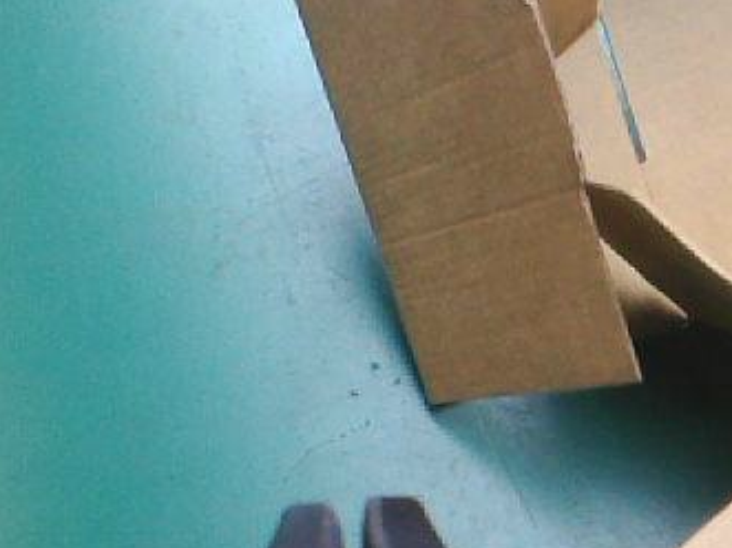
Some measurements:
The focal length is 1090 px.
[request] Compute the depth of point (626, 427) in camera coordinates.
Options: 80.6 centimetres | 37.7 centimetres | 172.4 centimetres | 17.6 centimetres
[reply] 37.7 centimetres
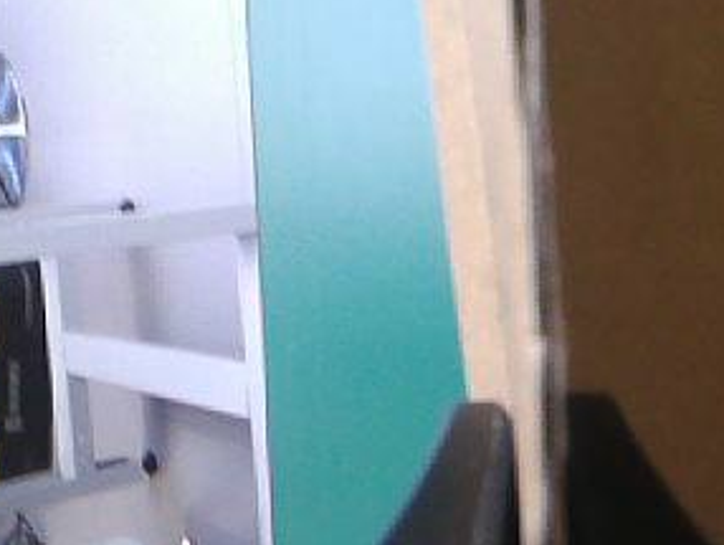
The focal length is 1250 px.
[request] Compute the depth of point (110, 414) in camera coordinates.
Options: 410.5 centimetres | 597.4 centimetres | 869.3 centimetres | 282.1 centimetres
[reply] 282.1 centimetres
